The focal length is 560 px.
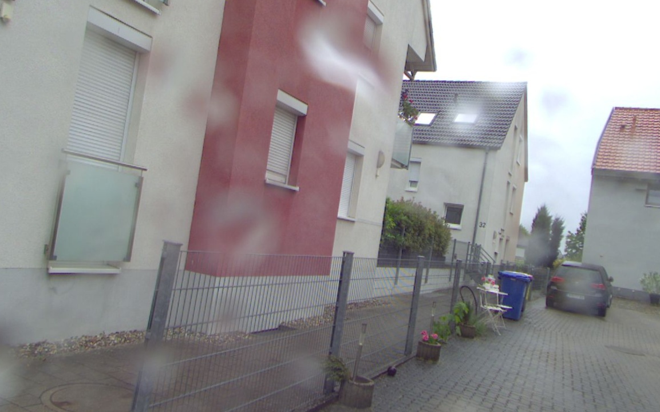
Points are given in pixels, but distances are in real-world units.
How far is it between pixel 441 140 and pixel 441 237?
8.52 meters

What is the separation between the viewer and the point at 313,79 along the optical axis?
343 inches

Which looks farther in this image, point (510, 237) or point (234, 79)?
point (510, 237)

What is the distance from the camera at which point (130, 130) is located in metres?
6.42

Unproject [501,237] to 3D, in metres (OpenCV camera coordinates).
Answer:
(8.60, 1.54, 28.48)

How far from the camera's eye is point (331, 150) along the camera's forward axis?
9.48 m

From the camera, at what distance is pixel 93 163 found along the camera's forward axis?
19.7 ft

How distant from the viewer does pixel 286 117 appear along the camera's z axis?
8417 mm

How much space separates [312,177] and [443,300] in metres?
2.80

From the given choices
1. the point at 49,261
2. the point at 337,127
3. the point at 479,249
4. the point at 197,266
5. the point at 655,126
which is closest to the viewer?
the point at 49,261

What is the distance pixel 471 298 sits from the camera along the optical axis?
963cm

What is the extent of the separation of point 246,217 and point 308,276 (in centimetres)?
212

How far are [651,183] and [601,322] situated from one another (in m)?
13.0

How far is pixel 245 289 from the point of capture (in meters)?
7.65

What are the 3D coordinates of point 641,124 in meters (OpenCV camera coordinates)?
(16.43, -4.14, 30.01)

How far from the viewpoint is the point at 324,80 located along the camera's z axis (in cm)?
904

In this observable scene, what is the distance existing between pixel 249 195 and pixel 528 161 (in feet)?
93.3

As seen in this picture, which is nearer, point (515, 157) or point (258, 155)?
point (258, 155)

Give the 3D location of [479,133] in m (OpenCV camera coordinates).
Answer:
(6.92, -3.24, 26.24)

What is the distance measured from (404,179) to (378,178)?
46.1 ft

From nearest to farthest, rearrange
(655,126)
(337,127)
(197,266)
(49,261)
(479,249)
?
(49,261)
(197,266)
(337,127)
(479,249)
(655,126)

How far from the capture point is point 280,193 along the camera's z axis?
8231mm
